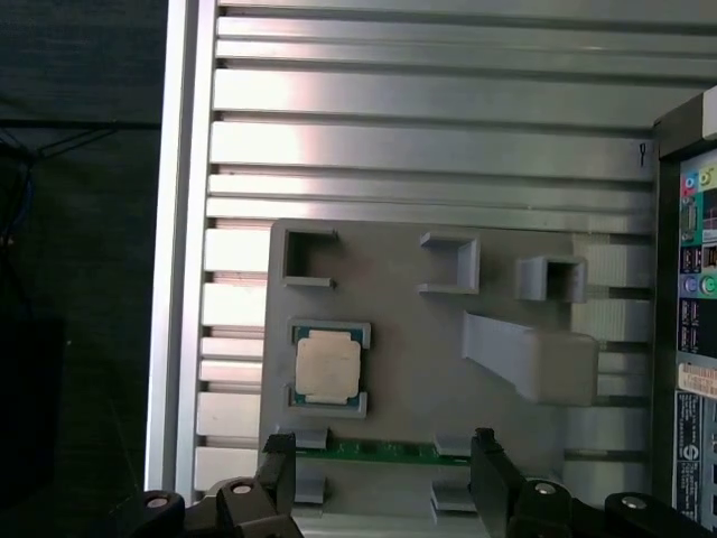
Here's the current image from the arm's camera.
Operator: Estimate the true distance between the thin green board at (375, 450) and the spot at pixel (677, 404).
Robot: 211 millimetres
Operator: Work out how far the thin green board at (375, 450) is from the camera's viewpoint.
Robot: 301 millimetres
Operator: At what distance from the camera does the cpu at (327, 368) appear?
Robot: 301 millimetres
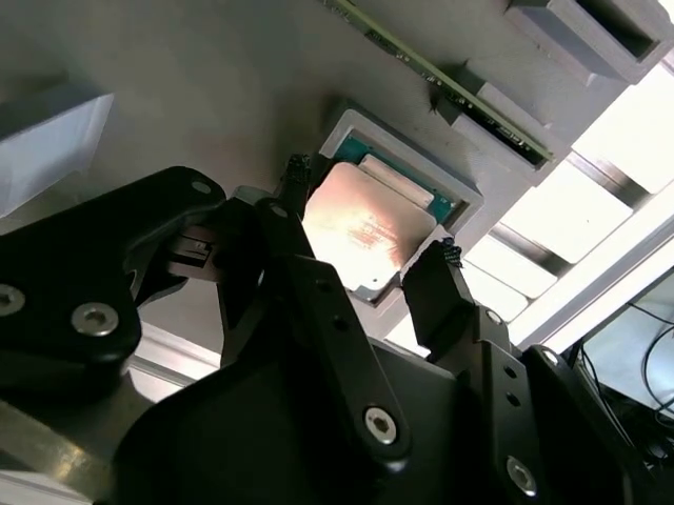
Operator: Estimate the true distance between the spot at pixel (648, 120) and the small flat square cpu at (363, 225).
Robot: 108 millimetres
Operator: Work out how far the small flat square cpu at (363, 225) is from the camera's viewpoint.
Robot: 147 millimetres
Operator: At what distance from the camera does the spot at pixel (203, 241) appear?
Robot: 105 millimetres
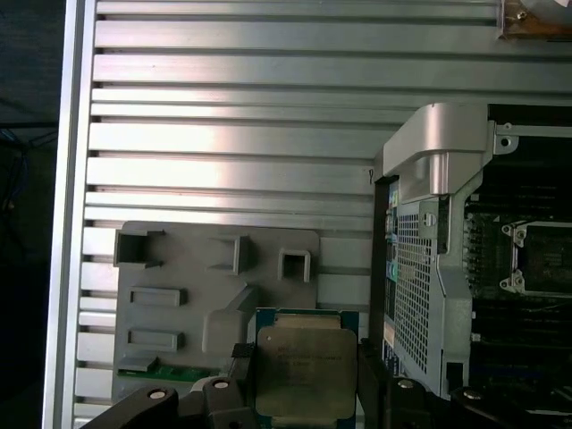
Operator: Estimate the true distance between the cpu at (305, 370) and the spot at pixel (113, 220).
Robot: 330 millimetres
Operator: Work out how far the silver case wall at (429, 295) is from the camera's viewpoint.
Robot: 238 millimetres
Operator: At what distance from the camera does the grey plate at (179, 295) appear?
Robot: 374 millimetres
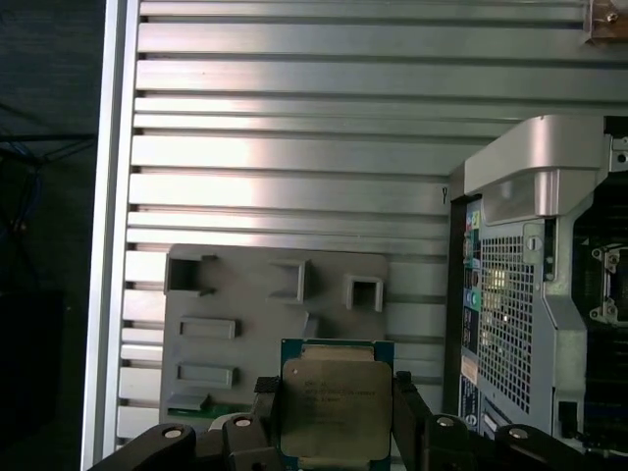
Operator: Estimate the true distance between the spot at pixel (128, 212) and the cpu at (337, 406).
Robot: 336 millimetres
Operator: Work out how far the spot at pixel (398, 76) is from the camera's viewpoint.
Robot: 391 millimetres
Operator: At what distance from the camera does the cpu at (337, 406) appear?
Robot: 150 millimetres
